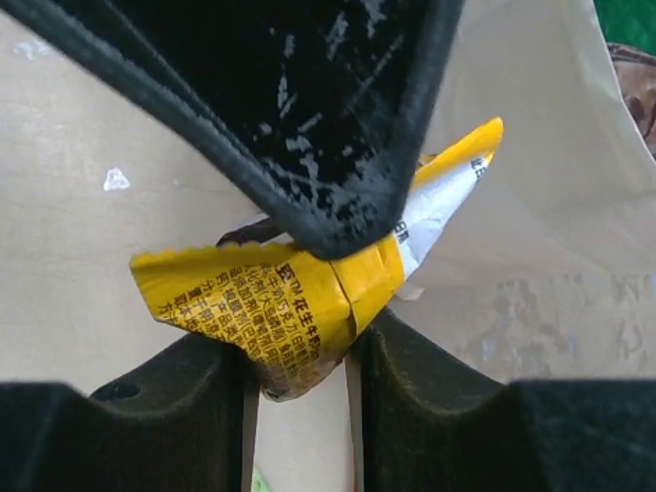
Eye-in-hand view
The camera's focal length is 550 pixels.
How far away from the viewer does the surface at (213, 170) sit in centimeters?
Approximately 40.8 centimetres.
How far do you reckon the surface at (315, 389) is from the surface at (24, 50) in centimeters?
Approximately 32.0 centimetres.
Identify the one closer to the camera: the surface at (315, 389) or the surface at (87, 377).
The surface at (87, 377).
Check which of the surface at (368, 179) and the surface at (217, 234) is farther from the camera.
The surface at (217, 234).
